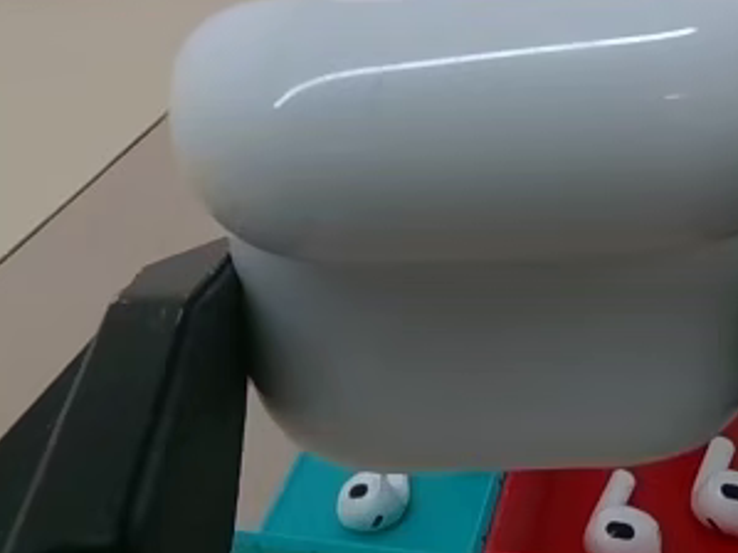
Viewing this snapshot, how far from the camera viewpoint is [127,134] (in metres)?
0.546

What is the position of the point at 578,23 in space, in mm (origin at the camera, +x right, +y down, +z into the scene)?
(16, -20, 74)

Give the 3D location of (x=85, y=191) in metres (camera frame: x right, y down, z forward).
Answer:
(-0.143, -0.044, 0.489)

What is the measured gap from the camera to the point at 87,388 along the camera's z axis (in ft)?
0.240

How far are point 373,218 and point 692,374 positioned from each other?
0.035 m

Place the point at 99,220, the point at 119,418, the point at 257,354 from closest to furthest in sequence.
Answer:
the point at 119,418 < the point at 257,354 < the point at 99,220

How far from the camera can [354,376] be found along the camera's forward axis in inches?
3.62

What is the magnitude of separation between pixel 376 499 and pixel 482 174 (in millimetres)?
186

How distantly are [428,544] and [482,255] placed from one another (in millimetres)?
180

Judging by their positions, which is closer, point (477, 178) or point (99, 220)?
point (477, 178)

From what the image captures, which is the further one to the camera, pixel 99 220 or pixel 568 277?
pixel 99 220

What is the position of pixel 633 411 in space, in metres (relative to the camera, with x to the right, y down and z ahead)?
(0.025, 0.013, 0.092)

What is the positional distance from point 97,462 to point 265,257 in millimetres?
27

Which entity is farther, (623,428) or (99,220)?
(99,220)

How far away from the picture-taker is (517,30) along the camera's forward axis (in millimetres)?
74

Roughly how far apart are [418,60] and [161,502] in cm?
3.7

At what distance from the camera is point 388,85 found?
0.074 meters

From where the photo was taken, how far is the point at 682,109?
71 mm

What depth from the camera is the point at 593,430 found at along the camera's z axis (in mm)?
93

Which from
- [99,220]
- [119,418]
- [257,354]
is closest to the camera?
[119,418]

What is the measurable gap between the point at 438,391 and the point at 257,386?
0.063 feet

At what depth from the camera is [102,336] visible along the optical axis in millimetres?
79

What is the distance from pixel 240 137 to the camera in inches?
2.97
